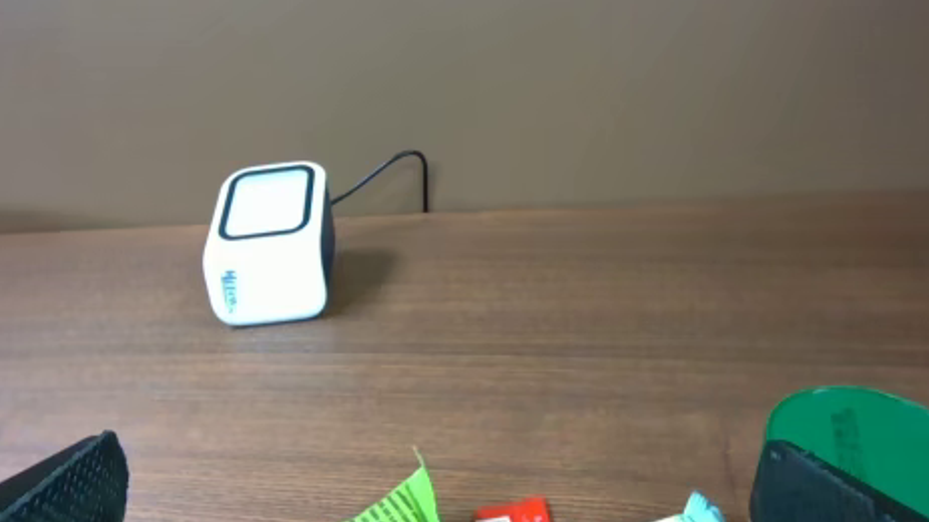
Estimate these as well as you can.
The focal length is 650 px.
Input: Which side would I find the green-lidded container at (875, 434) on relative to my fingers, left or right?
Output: Right
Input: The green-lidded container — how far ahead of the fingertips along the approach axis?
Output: Approximately 9.9 cm
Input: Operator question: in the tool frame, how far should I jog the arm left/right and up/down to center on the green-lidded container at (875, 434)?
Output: 14.7 cm to the right; 8.2 cm down
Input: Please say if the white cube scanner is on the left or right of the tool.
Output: Left
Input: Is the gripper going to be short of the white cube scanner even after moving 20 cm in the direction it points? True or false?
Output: True
